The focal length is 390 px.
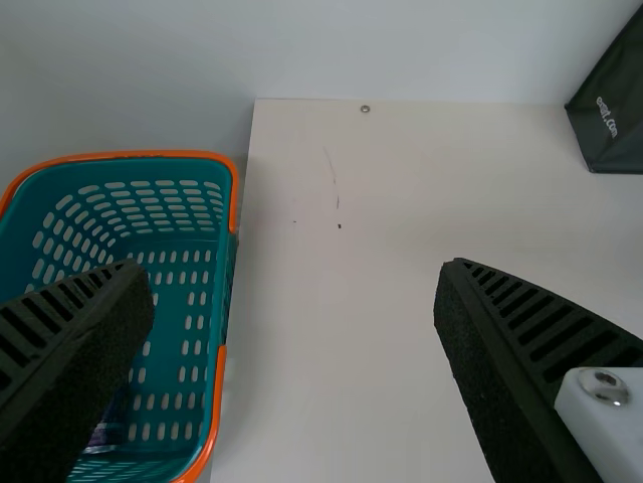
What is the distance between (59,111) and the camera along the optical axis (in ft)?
2.030

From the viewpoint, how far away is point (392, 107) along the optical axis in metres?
0.598

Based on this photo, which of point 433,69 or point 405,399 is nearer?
point 405,399

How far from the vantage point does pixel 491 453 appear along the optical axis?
8.0 centimetres

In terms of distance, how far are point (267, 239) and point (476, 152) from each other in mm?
323

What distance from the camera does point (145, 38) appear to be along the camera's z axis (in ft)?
1.695

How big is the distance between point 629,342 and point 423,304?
0.391 meters

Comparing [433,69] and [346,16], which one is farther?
[433,69]

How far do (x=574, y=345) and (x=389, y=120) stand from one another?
0.549m

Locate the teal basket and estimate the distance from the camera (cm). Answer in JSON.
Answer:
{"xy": [225, 302], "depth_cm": 42.0}

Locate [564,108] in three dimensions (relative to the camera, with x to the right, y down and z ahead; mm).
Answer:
(377, -197, 604)

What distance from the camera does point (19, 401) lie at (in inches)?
2.60

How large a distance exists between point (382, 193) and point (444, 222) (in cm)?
8.9

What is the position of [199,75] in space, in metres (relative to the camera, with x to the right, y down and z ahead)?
(-0.178, -0.231, 0.567)

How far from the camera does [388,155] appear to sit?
55.5 cm

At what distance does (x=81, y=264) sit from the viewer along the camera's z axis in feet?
1.803

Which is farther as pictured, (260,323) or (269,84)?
(269,84)

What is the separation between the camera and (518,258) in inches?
19.09

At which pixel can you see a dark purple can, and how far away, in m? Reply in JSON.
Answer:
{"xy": [109, 434], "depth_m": 0.474}
